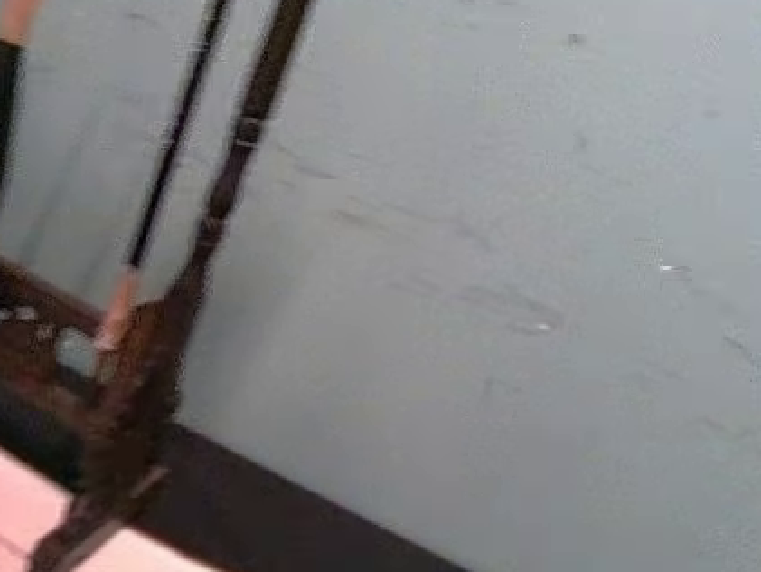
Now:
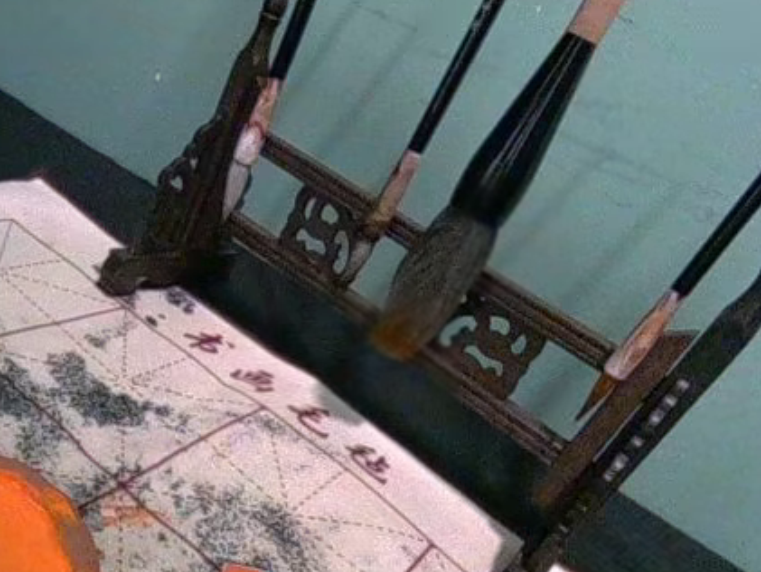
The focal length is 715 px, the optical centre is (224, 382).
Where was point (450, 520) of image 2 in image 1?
[20, 505]
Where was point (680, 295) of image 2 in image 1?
[136, 268]
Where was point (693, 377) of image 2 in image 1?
[168, 340]
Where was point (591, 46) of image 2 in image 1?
[18, 48]
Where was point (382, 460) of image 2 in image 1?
out of view
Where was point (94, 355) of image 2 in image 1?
out of view
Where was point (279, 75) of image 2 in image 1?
out of view
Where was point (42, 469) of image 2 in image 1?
out of view
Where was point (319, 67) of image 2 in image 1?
out of view
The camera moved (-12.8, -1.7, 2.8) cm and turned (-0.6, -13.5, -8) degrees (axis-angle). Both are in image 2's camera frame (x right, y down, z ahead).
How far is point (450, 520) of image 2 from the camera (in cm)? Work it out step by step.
Match in image 1: (20, 505)
Lens distortion: small
Corrected for the turn = (20, 505) rotated by (0.6, 13.5, 8) degrees = (180, 476)
Shift in x = 180 - 450 = -270 px
Pixels from centre = 180 - 224 = -44 px
Depth = (focal length * move right - pixels from centre * move ahead) / shift = (715 * (-12.8) - (-44) * 2.8) / (-270) = (-9152 - (-123.2)) / (-270) = -9028.8 / (-270) = 33.4 cm
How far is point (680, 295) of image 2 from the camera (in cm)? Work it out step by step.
Match in image 1: (136, 268)
Lens distortion: small
Corrected for the turn = (136, 268) rotated by (0.6, 13.5, 8) degrees = (322, 261)
Shift in x = 322 - 680 = -358 px
Pixels from centre = 322 - 224 = 98 px
Depth = (focal length * move right - pixels from centre * move ahead) / shift = (715 * (-12.8) - 98 * 2.8) / (-358) = (-9152 - 274.4) / (-358) = -9426.4 / (-358) = 26.3 cm
